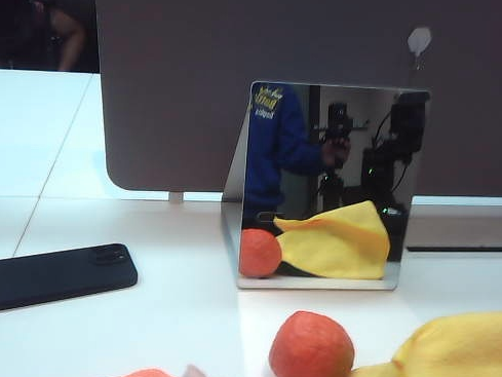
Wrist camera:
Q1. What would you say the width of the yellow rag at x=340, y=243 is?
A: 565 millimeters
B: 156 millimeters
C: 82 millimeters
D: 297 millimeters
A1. C

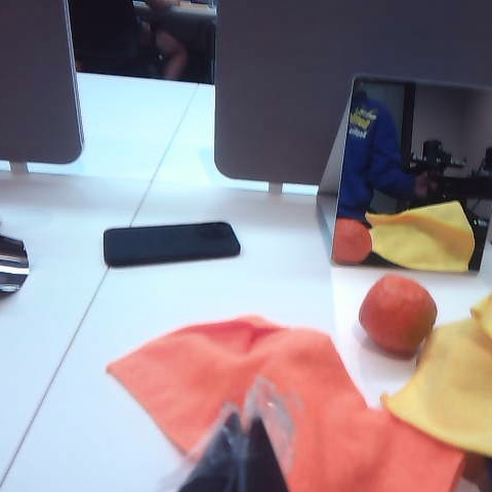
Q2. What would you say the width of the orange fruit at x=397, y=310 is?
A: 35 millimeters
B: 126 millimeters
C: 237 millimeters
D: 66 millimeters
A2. D

